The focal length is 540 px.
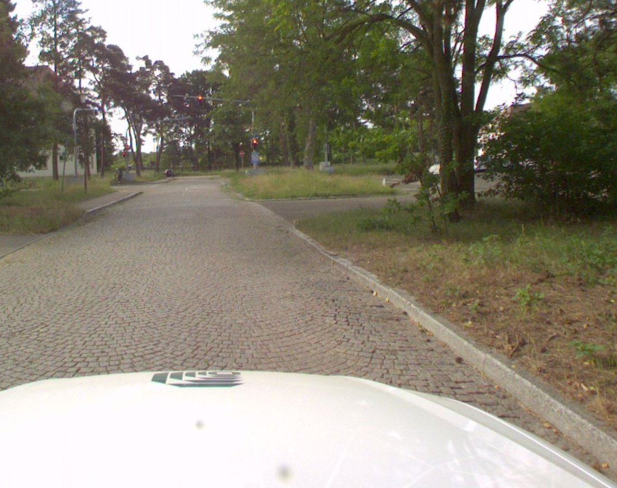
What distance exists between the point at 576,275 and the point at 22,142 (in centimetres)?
1469

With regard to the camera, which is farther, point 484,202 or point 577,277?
point 484,202

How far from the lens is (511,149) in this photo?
12.7 m

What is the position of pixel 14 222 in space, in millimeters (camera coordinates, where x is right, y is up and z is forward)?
(-8037, 475, 13661)

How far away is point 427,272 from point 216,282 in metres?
2.55

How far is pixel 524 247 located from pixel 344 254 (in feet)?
8.93

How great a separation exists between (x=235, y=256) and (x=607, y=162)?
8.18 m

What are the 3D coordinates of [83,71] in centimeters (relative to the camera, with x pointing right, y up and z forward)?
(-2346, 1759, 5174)

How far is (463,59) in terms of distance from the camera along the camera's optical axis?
41.6 ft

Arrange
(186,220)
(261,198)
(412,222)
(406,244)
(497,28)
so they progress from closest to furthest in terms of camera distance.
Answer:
(406,244), (412,222), (497,28), (186,220), (261,198)

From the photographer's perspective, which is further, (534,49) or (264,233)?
(534,49)

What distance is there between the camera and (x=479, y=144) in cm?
1290

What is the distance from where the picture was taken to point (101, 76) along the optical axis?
54558 mm

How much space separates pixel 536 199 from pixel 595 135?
153 cm

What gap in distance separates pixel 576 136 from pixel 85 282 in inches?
393

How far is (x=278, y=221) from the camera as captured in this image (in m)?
15.4

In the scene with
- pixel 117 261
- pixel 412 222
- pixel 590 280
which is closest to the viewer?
pixel 590 280

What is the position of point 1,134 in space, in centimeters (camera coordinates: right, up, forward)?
(-922, 314, 1459)

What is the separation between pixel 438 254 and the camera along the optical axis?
7.07m

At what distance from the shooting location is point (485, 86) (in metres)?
13.1

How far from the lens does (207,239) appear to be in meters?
11.4

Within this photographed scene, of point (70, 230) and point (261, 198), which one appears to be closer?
point (70, 230)

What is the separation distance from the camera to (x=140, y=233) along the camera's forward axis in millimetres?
12344
